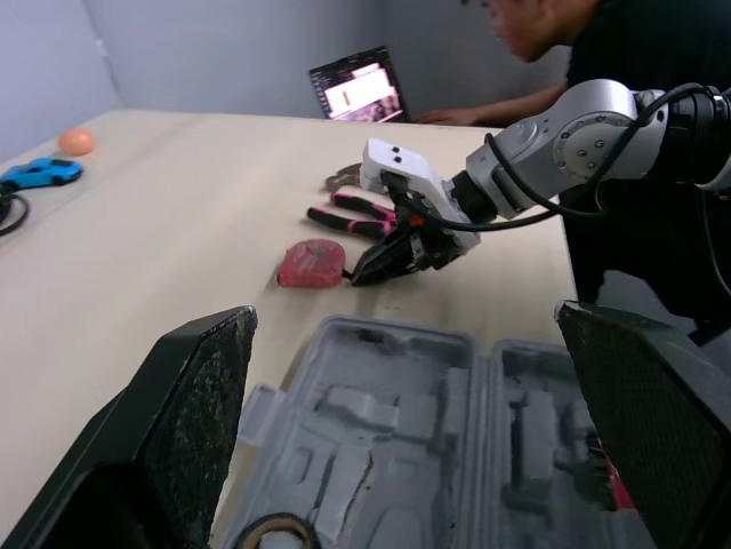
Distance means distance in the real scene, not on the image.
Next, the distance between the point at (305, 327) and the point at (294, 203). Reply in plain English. I'd say 0.200 m.
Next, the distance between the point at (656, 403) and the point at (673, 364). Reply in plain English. I'd say 0.007 m.
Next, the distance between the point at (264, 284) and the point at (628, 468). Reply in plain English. I'd say 0.333 m.
